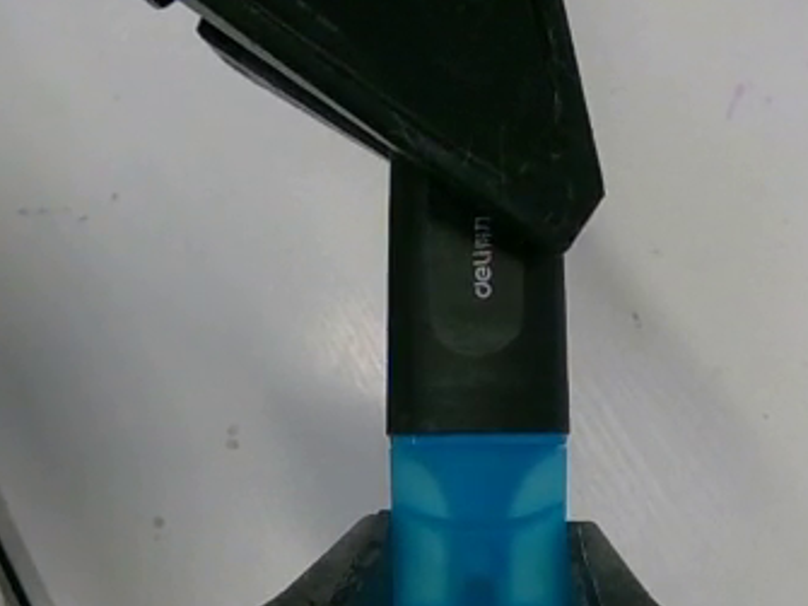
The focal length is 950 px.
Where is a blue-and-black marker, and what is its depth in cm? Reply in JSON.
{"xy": [476, 305], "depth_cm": 13.7}
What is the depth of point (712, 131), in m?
0.40
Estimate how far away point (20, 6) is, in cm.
41.3
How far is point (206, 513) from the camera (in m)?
0.34
